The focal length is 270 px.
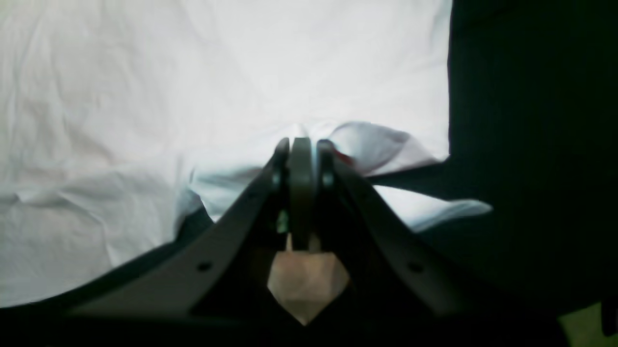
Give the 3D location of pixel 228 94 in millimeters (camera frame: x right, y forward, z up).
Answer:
(-69, 225, 67)

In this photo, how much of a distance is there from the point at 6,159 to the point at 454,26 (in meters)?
0.476

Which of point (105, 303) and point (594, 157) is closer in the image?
point (105, 303)

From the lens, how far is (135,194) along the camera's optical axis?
0.839 feet

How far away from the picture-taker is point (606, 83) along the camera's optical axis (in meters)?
0.159

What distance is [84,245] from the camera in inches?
10.92

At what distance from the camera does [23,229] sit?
301mm

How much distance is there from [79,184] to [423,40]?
0.343 metres

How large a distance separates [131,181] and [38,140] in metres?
0.138

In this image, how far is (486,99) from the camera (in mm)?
176

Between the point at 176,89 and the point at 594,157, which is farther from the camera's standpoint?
the point at 176,89

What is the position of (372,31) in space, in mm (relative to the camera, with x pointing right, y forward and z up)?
(45, 192, 104)

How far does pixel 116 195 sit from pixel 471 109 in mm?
319

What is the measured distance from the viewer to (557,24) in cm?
16.4

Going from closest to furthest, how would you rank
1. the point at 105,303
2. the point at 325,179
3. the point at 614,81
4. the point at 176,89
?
the point at 105,303 < the point at 325,179 < the point at 614,81 < the point at 176,89

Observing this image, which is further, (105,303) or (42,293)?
(42,293)

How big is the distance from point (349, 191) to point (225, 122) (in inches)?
6.83

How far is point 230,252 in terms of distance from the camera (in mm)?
61

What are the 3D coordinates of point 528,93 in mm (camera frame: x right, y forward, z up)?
(142, 170, 52)

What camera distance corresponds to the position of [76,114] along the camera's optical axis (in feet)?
0.885

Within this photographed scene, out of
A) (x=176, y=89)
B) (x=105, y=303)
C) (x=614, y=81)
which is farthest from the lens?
(x=176, y=89)

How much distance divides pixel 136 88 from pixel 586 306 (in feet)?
1.278

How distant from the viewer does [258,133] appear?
0.707ft
